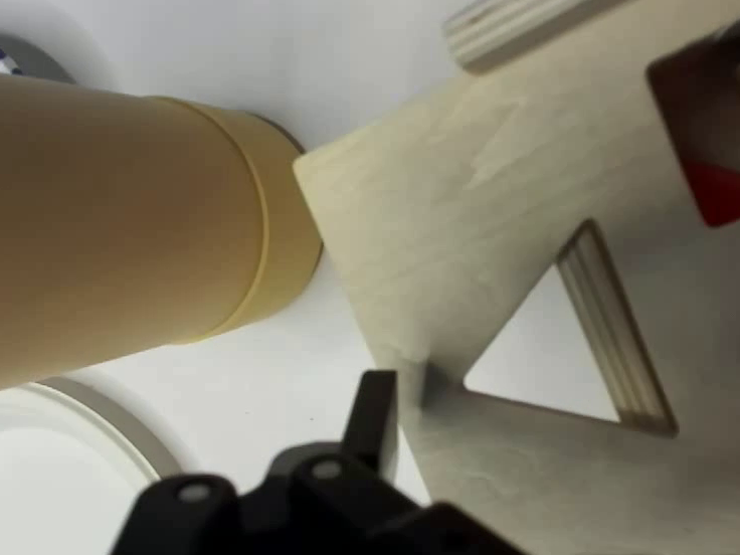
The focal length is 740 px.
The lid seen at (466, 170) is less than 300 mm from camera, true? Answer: Yep.
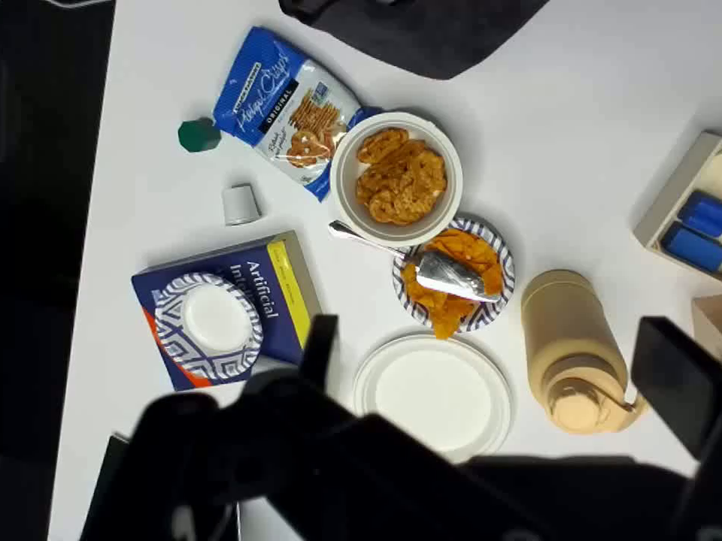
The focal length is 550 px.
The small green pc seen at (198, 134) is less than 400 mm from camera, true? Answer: Nope.
